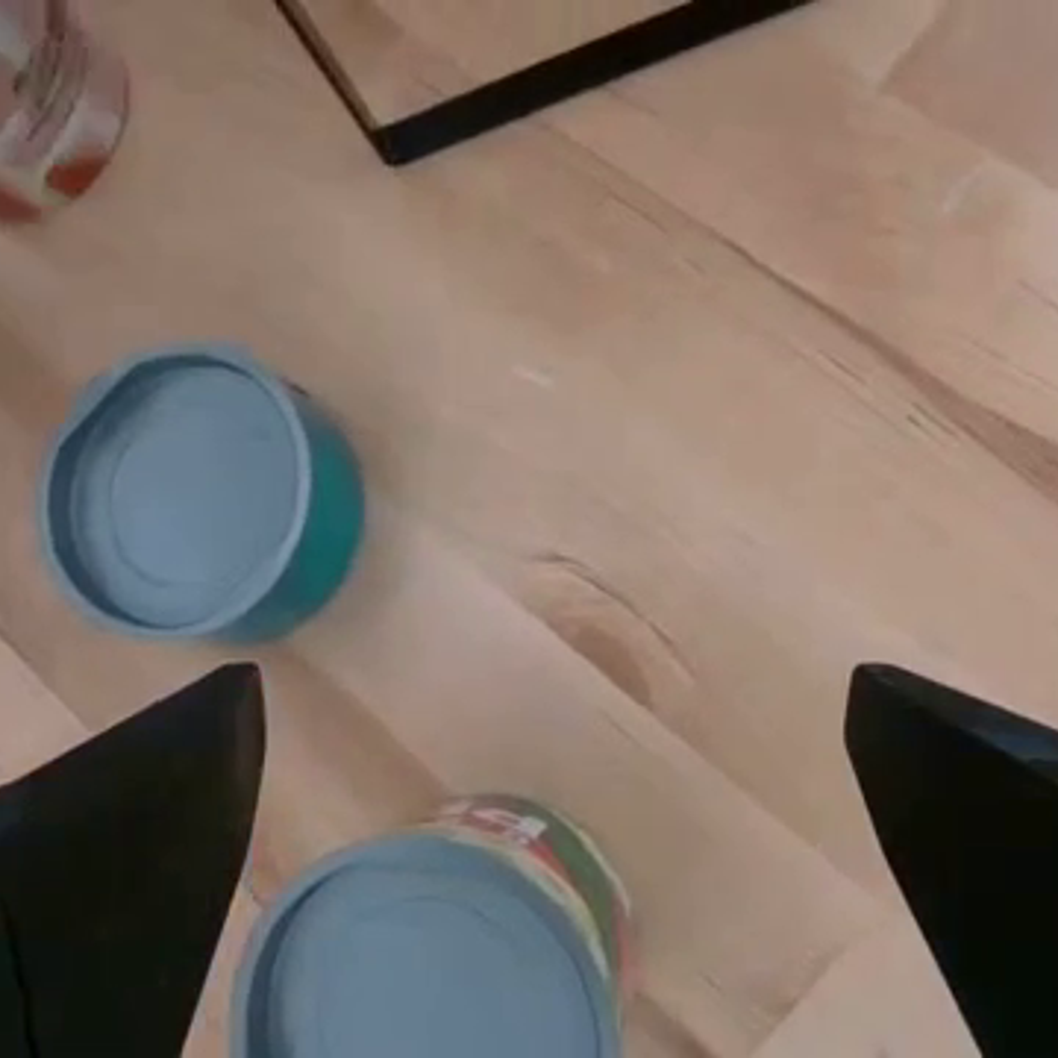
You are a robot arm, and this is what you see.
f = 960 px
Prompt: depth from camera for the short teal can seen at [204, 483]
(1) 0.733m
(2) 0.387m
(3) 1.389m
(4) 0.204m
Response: 4

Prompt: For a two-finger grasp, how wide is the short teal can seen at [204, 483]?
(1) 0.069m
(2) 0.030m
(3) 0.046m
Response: 1

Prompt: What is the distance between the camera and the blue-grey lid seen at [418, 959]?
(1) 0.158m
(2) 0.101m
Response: 1

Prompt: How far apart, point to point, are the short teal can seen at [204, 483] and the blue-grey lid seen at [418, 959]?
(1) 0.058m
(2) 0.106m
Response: 2

